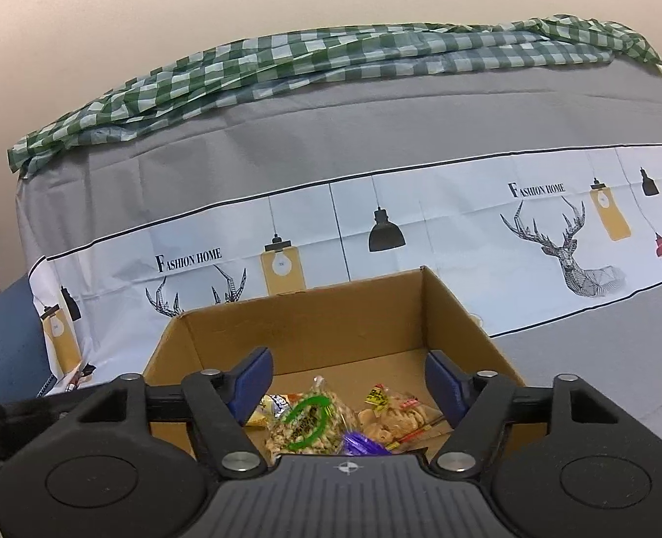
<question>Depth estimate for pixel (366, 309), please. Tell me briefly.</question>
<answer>Estimated at 15.3 inches.</answer>
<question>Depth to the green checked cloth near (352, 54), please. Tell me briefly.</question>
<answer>I'd say 21.5 inches.</answer>
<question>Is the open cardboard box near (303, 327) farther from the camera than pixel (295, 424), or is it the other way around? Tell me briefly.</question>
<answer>Probably the open cardboard box near (303, 327).</answer>
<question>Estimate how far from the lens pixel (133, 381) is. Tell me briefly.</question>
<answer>Roughly 3.4 inches from the viewpoint.</answer>
